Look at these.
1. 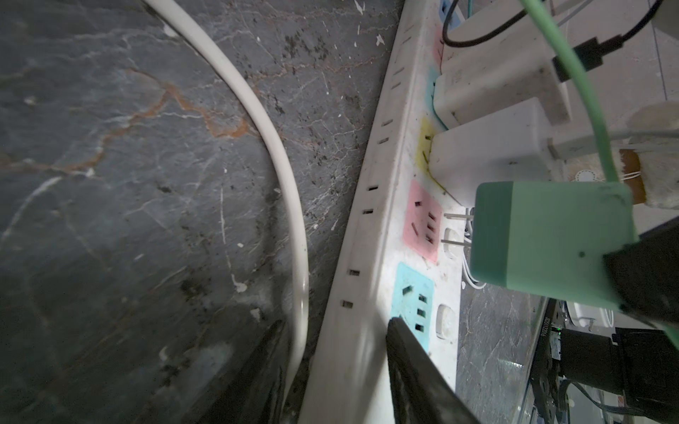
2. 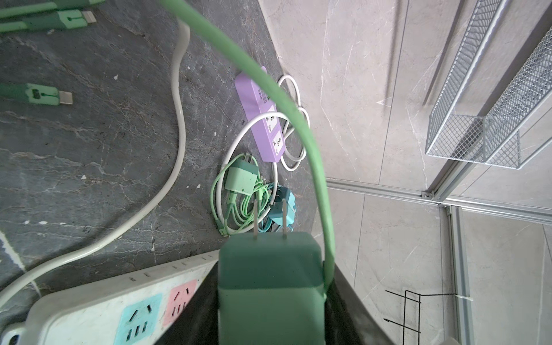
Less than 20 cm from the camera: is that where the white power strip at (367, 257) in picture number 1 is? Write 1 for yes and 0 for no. 1
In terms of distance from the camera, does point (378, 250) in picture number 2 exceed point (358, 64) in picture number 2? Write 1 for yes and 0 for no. 1
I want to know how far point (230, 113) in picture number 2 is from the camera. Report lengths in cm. Point (230, 113) in picture number 2 lies at roughly 28.7 cm from the camera.
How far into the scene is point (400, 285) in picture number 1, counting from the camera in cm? The camera is separated from point (400, 285) in picture number 1 by 10.8 cm.
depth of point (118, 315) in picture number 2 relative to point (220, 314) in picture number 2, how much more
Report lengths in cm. The difference in camera distance, point (118, 315) in picture number 2 minus point (220, 314) in picture number 2, is 7.9 cm.
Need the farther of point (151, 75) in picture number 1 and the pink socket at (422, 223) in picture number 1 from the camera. When point (151, 75) in picture number 1 and the pink socket at (422, 223) in picture number 1 are compared by camera distance, the farther is the pink socket at (422, 223) in picture number 1.
